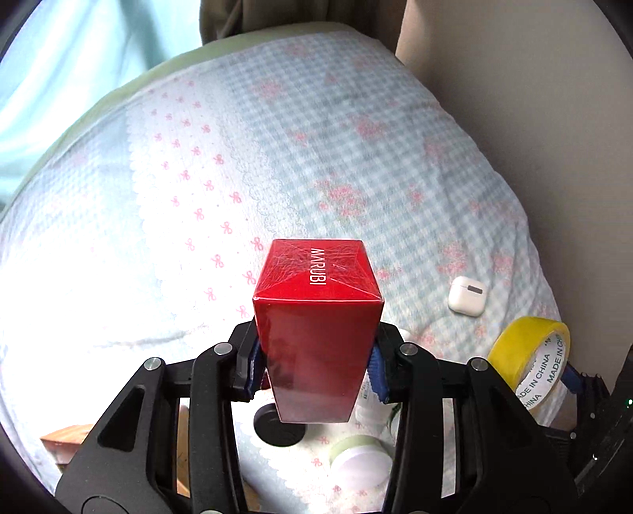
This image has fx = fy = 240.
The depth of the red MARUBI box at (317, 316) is 7.7 centimeters.
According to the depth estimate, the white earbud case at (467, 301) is 26.1 centimeters from the camera.
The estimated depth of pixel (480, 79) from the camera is 35.8 centimeters.
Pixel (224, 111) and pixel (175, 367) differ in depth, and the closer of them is pixel (175, 367).
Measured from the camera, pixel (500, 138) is 39.8 centimeters away.
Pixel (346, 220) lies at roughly 28.6 centimeters from the camera.
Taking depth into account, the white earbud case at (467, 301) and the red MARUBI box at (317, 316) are 27.1 centimeters apart.
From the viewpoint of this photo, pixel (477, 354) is 25.5 centimeters away.
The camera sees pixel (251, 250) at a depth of 26.9 centimeters.
